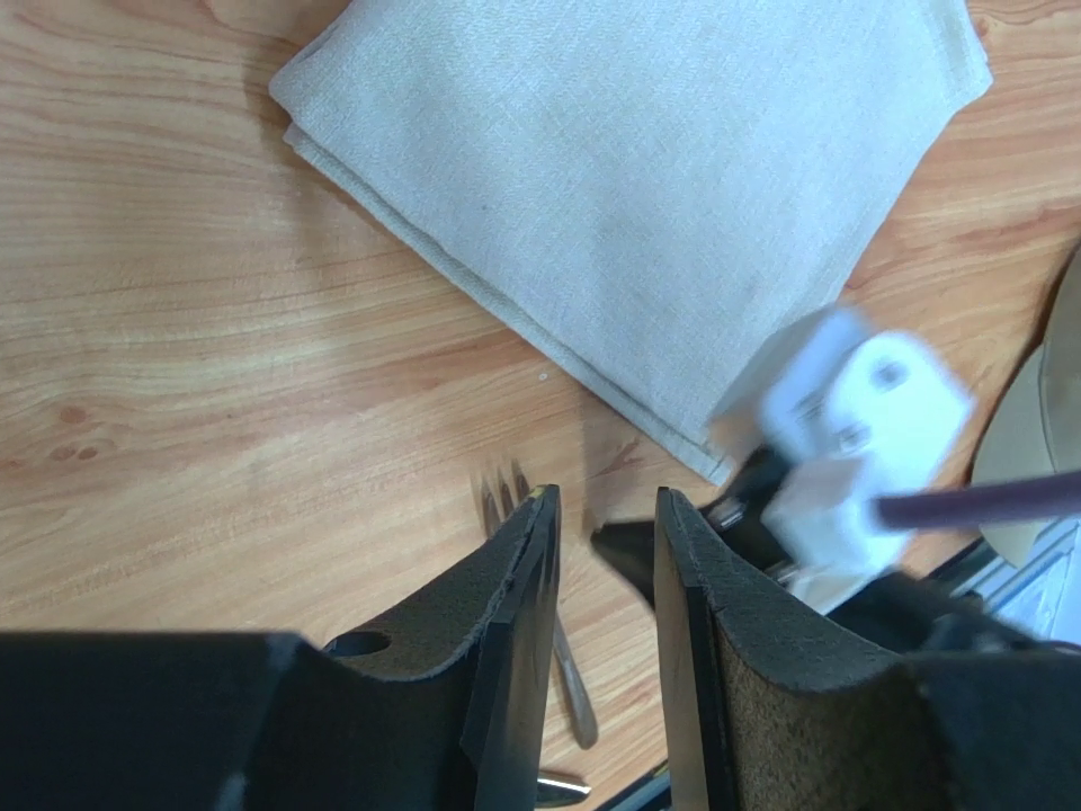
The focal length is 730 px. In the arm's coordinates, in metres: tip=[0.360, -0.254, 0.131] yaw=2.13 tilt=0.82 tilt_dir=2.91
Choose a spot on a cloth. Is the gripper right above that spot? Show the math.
Cloth: at (632, 159)
Where the gripper would land: (387, 374)
Offset right in the picture ≈ 0.098 m
Offset up in the picture ≈ 0.067 m
Picture right, in the arm's axes = (cos(yaw), sin(yaw)) = (cos(2.13), sin(2.13)) = (-0.531, 0.848)
Picture up, in the arm's axes = (-sin(yaw), cos(yaw)) = (-0.848, -0.531)
Move = offset right · picture right + offset up · picture up = 0.098 · (-0.531, 0.848) + 0.067 · (-0.848, -0.531) = (-0.109, 0.048) m
Goal = tip + move = (0.360, -0.254) + (-0.109, 0.048) = (0.251, -0.206) m
Distance to move = √((-0.109)² + 0.048²) = 0.119 m
Lined up (within 0.02 m)? 0.119 ≥ 0.02, so no
